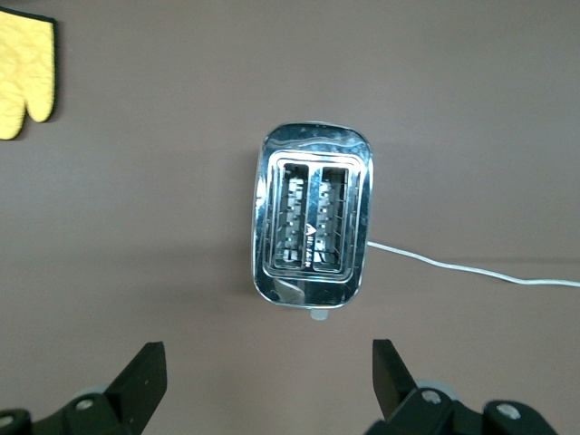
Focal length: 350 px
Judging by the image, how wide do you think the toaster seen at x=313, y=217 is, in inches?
Somewhere near 6.1 inches.
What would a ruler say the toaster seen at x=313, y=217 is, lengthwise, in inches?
It's about 9.8 inches long.
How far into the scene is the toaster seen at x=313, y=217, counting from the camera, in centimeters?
That's 46.7 centimeters.
